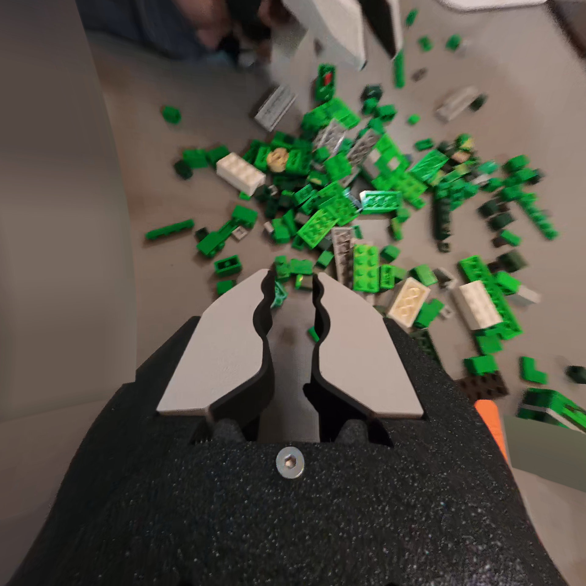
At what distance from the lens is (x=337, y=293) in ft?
0.351

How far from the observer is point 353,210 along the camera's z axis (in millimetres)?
186

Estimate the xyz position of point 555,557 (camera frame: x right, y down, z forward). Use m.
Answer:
(0.153, 0.154, 0.143)

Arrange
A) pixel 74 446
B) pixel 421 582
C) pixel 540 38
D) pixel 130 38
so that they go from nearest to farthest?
pixel 421 582, pixel 74 446, pixel 130 38, pixel 540 38

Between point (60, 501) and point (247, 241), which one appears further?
point (247, 241)

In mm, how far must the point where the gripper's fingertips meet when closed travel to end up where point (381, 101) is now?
210

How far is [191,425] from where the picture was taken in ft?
0.195

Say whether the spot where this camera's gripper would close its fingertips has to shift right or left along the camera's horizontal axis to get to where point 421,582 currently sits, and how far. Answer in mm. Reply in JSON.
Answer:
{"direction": "right", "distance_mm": 19}

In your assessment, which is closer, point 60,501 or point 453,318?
point 60,501

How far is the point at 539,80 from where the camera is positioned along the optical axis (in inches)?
10.43

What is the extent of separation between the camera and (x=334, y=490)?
46 millimetres

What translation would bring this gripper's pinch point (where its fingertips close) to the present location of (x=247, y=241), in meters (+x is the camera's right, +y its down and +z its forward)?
(-0.033, -0.027, 0.035)

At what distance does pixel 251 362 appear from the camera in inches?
2.97

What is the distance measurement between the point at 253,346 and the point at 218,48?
11.06 inches

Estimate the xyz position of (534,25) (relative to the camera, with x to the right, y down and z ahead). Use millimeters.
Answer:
(286, -318, 292)

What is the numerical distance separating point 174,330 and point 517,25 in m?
0.495

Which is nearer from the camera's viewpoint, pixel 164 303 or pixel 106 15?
pixel 164 303

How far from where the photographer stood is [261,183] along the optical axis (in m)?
0.186

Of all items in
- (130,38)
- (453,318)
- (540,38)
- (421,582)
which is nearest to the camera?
(421,582)

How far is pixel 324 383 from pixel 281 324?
0.096m

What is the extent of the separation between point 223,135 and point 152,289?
0.138 metres

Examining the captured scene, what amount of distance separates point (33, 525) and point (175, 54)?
0.339 m

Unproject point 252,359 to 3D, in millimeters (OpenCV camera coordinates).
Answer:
(-13, 21, 76)

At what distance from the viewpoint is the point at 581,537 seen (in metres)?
0.147

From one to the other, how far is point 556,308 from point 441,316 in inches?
3.82

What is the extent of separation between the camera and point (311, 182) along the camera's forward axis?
191mm

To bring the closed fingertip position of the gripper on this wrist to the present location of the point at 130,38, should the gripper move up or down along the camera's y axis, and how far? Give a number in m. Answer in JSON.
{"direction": "up", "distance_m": 0.212}
